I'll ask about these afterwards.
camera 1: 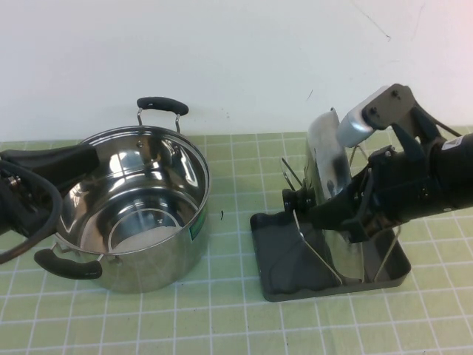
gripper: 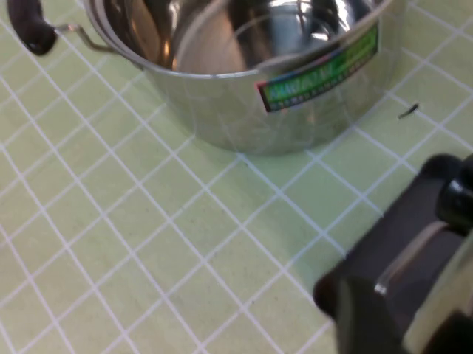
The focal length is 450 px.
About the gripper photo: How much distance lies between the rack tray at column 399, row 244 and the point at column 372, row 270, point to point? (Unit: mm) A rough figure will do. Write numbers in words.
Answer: twenty-six millimetres
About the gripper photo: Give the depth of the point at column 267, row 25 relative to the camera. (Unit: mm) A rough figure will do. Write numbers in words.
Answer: four hundred seven millimetres
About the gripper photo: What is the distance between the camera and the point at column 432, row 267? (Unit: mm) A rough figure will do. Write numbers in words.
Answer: two hundred ninety-nine millimetres
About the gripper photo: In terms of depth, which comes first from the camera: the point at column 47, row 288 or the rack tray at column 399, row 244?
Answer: the rack tray at column 399, row 244
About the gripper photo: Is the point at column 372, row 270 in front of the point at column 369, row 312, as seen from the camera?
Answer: nope
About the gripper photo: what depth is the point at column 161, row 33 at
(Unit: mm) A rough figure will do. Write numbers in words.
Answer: three hundred ninety-three millimetres
